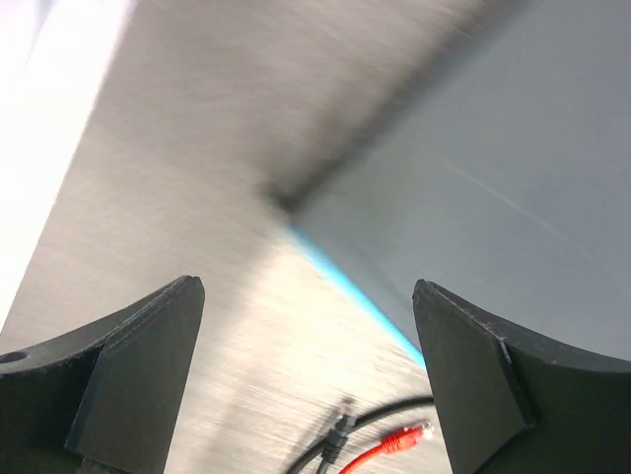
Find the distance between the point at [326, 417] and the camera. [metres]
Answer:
0.303 m
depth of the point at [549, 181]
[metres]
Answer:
0.263 m
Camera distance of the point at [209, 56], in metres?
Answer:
0.219 m
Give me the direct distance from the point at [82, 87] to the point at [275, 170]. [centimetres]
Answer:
11.8 cm
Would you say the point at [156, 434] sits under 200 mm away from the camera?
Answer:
yes
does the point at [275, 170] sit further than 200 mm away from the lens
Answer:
yes
